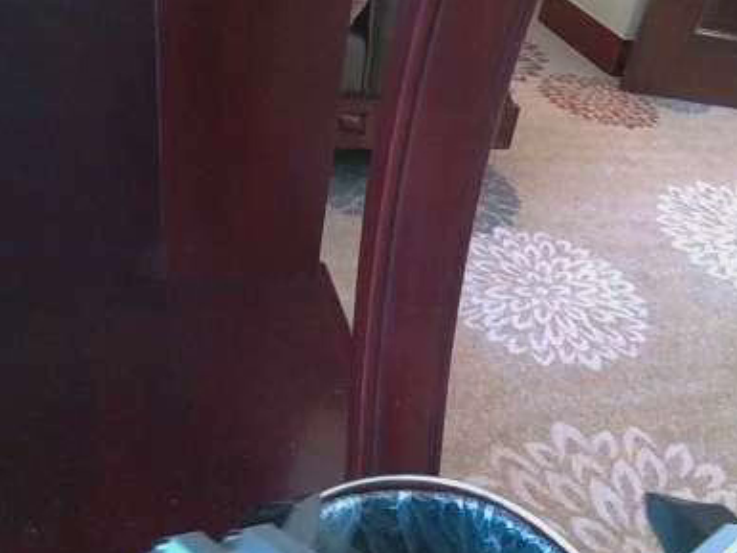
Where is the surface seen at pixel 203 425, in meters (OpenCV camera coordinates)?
(-0.153, 0.141, 0.712)

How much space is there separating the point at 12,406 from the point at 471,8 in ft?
1.78

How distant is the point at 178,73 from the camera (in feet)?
2.49

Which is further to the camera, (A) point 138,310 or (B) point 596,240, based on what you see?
(B) point 596,240

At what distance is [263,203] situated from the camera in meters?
0.86

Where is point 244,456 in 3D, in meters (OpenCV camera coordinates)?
(-0.113, 0.165, 0.689)

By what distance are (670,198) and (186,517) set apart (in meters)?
1.10

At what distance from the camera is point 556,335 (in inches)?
38.94

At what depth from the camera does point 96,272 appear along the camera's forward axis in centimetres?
85.0

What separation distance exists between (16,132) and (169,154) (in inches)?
5.40

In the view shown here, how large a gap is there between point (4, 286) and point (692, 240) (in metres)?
1.04

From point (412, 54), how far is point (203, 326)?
19.17 inches

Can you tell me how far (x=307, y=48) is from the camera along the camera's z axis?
778mm

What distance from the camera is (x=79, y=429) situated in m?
0.69

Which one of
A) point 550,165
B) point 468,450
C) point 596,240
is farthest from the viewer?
point 550,165

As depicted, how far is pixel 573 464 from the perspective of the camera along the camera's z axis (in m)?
0.81

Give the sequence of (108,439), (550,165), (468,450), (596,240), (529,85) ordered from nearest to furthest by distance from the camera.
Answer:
(108,439) < (468,450) < (596,240) < (550,165) < (529,85)

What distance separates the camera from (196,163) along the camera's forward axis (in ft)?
2.67

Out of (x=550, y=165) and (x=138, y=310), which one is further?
(x=550, y=165)

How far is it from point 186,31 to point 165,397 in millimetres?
345

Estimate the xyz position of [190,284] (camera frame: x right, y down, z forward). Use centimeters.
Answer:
(-19.9, 1.0, 87.2)

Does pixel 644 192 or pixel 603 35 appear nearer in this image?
pixel 644 192

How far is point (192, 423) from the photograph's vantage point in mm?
713
